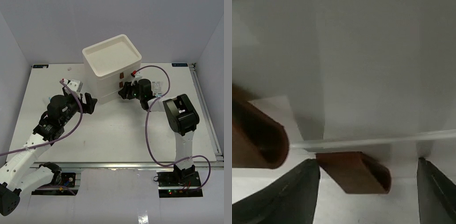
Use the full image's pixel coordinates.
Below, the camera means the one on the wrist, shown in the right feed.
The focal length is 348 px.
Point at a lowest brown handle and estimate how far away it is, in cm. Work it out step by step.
Pixel: (353, 172)
Edges: (326, 172), (390, 172)
Apparent size = 390 − 326 = 64 px
Physical size ≈ 2.9 cm
Distance = focal length × physical size / apparent size = 348 × 2.9 / 64 = 15.8 cm
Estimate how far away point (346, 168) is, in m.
0.142
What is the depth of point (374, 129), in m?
0.116
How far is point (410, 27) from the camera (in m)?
0.069
